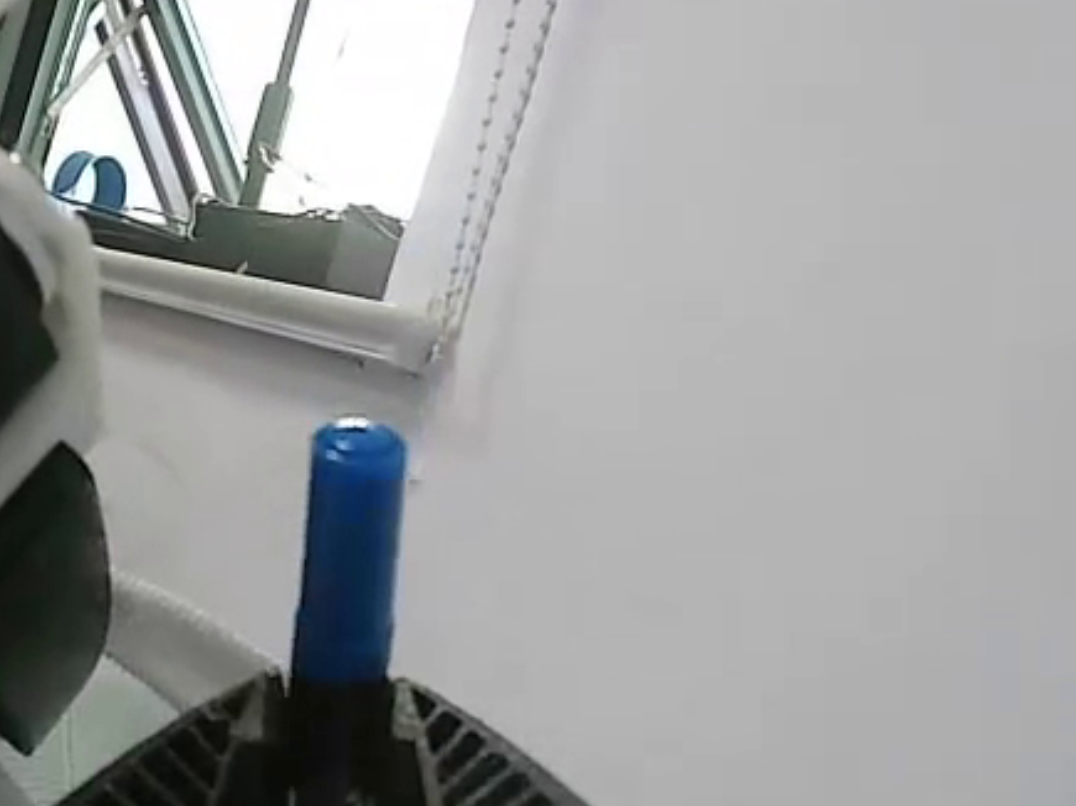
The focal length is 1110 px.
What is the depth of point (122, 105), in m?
1.18
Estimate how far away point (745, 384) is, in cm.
45.8
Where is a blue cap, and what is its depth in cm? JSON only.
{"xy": [350, 557], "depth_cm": 12.5}
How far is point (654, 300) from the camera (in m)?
0.49
